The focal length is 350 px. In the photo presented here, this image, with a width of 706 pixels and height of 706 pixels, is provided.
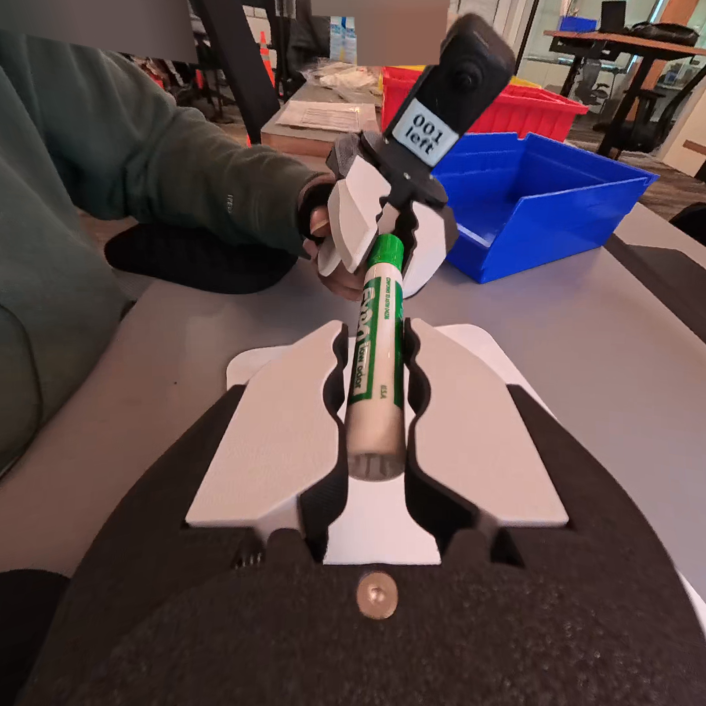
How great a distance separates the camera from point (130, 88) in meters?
0.319

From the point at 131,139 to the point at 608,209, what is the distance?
52.2 cm

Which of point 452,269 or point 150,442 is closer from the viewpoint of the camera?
point 150,442

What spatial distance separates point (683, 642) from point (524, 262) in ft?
1.386

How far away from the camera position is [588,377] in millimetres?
295

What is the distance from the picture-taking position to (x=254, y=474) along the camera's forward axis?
73mm

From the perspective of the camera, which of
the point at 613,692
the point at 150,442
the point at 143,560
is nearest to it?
the point at 613,692

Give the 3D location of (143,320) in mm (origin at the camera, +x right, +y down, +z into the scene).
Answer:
(-173, -28, 308)

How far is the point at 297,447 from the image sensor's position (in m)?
0.078

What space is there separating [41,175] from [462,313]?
13.41 inches

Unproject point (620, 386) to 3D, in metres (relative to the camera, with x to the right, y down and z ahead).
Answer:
(0.230, 0.029, 0.288)

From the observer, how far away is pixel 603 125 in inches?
109.65

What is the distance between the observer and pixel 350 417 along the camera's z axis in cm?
10.1

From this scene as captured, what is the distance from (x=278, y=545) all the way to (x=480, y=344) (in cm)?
28.7

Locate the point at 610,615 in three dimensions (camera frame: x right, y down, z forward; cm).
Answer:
(3.7, 3.8, 4.9)

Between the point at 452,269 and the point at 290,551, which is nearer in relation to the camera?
the point at 290,551

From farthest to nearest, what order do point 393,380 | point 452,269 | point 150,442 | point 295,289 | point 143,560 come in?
1. point 452,269
2. point 295,289
3. point 150,442
4. point 393,380
5. point 143,560

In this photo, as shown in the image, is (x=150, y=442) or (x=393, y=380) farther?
(x=150, y=442)

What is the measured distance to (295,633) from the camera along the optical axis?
1.86 inches

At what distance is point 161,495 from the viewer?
2.76 inches

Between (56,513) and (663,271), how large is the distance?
0.664 m

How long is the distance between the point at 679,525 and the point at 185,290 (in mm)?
415

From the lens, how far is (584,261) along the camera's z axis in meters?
0.456
